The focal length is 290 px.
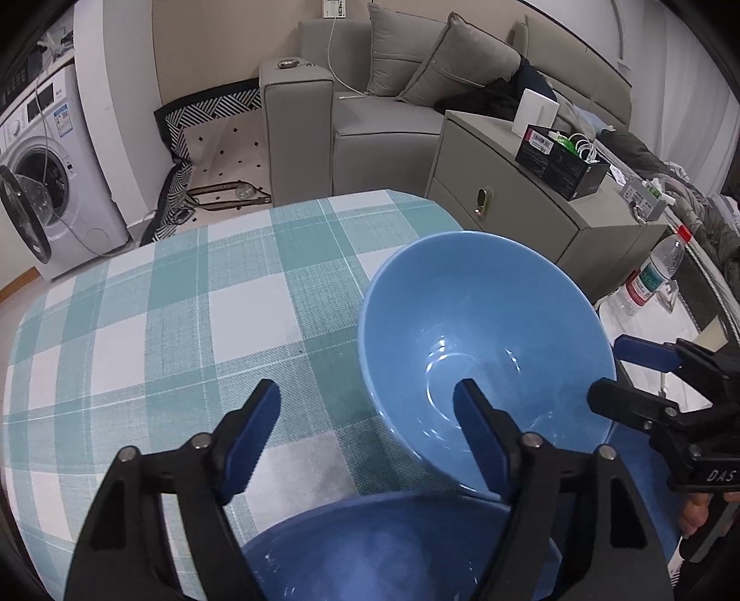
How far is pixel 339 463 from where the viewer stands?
17.1 centimetres

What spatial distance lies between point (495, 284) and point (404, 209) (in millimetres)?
177

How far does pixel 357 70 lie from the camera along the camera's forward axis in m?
0.951

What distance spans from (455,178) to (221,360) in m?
0.600

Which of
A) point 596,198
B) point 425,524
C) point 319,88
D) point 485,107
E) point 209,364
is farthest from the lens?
point 485,107

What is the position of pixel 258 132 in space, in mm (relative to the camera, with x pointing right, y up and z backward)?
(-565, 907, -1193)

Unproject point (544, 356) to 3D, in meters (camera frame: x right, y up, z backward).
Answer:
(0.132, -0.037, -0.180)

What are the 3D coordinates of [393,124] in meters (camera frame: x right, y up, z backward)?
(0.082, 0.577, -0.760)

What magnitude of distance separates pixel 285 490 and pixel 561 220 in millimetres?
483

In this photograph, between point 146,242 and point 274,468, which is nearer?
point 274,468

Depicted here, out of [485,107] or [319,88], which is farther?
[485,107]

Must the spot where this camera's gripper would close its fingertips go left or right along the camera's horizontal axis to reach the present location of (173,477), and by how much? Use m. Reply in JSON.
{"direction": "left", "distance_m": 0.054}

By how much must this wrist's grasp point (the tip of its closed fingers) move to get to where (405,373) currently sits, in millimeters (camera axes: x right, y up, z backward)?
(23, -6, -36)

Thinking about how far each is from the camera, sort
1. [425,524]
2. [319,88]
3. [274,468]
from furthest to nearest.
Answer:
1. [319,88]
2. [274,468]
3. [425,524]

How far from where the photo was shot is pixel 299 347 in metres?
0.218

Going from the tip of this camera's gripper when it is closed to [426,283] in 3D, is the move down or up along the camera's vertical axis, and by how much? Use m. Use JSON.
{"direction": "up", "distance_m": 0.050}

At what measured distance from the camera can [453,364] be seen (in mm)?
195

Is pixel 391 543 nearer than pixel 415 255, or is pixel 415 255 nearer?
pixel 391 543

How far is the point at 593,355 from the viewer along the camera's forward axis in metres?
0.145

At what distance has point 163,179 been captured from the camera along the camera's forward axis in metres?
0.961

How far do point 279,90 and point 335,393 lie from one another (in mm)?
685

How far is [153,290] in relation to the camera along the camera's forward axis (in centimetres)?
23.3

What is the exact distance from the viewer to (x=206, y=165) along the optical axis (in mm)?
1205

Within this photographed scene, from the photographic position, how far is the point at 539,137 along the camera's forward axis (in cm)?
32.0

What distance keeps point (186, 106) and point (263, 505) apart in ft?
5.068

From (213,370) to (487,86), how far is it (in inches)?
48.90

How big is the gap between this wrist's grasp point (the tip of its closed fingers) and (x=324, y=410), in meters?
0.079
